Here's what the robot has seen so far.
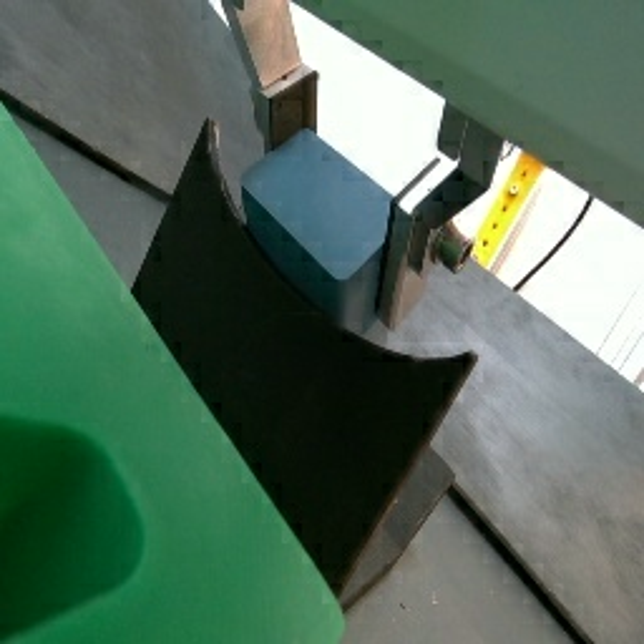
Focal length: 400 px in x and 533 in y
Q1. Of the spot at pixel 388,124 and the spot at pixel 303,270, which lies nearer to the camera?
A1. spot at pixel 303,270

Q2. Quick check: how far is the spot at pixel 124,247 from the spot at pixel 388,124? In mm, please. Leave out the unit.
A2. 527

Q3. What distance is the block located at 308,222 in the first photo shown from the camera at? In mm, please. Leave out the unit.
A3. 118

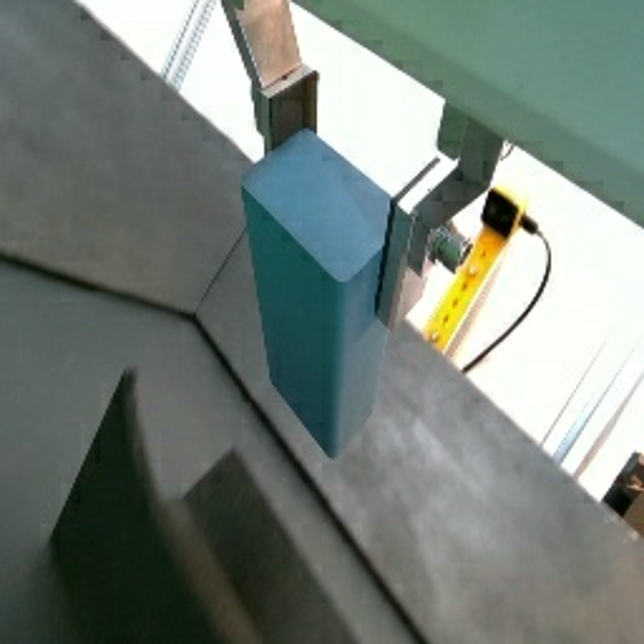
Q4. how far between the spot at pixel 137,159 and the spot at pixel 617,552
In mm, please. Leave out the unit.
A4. 545

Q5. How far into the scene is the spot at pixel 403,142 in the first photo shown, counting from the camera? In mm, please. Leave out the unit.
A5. 629

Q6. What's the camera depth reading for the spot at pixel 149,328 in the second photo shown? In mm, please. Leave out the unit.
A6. 395

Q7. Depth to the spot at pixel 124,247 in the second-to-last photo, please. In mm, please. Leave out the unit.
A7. 233

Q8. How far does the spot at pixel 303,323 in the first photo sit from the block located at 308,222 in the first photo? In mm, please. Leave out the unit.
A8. 23

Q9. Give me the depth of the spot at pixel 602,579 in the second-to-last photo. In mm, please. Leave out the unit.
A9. 267

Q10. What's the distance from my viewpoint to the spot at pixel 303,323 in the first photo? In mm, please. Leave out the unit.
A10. 117

